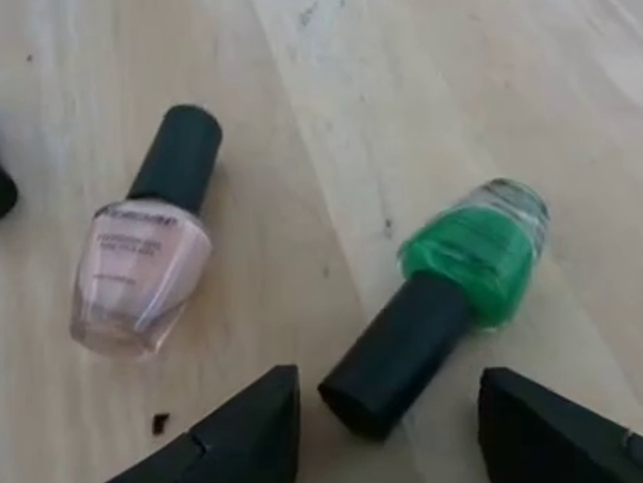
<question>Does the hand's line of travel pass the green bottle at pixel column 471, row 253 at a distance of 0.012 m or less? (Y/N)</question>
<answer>N</answer>
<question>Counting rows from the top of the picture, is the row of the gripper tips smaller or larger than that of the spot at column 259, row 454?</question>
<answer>The row number is smaller for the gripper tips.</answer>
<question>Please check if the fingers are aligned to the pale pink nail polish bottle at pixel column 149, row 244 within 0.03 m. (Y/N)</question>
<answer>N</answer>
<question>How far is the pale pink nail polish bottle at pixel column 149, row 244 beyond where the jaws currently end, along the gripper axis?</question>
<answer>I'd say 0.012 m.</answer>
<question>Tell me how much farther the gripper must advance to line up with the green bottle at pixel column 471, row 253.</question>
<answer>Looks like 0.006 m.</answer>
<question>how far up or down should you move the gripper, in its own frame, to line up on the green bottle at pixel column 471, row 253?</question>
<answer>You'd move 0.025 m up.</answer>
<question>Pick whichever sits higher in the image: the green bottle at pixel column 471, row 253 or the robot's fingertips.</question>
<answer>In the image, the green bottle at pixel column 471, row 253 appears higher than the robot's fingertips.</answer>
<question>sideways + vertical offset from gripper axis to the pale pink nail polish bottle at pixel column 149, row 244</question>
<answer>You'd move 0.047 m left and 0.025 m up.</answer>
